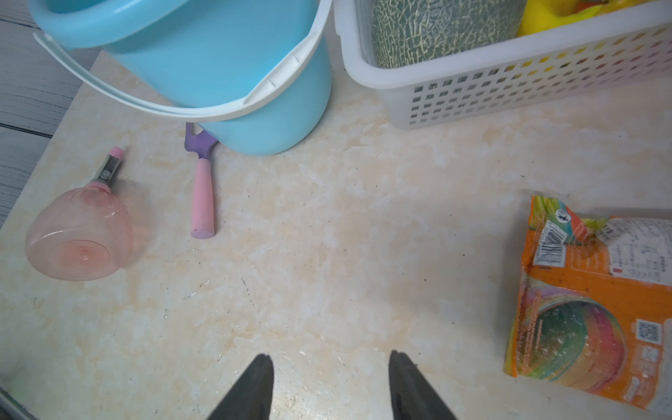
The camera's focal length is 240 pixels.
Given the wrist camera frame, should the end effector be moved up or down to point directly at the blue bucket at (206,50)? Up
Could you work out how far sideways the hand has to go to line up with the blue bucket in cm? 8.3 centimeters left
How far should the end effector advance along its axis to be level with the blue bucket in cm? 12.1 centimeters
